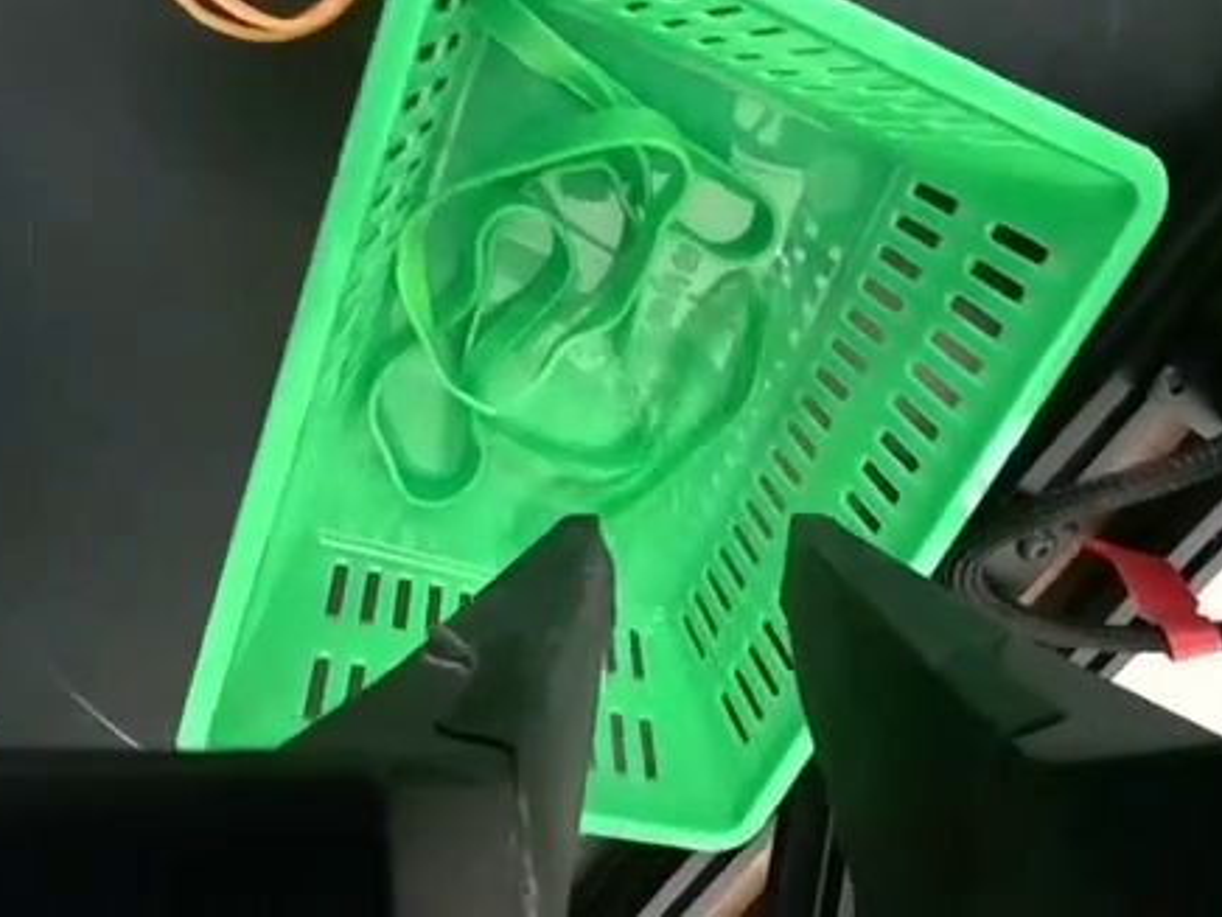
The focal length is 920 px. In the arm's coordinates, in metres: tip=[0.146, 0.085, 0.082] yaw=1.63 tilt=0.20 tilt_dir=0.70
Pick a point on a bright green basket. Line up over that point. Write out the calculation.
Bright green basket: at (727, 248)
Spot straight below the gripper: (628, 291)
Error right in the picture ≈ 0.020 m
Error up in the picture ≈ 0.007 m
Picture right, in the arm's axes = (cos(yaw), sin(yaw)) = (cos(1.63), sin(1.63)) = (-0.059, 0.998)
Picture up, in the arm's axes = (-sin(yaw), cos(yaw)) = (-0.998, -0.059)
Move = error right * picture right + error up * picture up = 0.020 * (-0.059, 0.998) + 0.007 * (-0.998, -0.059) = (-0.008, 0.020) m
Goal = tip + move = (0.146, 0.085) + (-0.008, 0.020) = (0.138, 0.105) m
Length of the move = sqrt((-0.008)^2 + 0.020^2) = 0.022 m
Lined up before moving (within 0.02 m)? 0.022 >= 0.02, so no
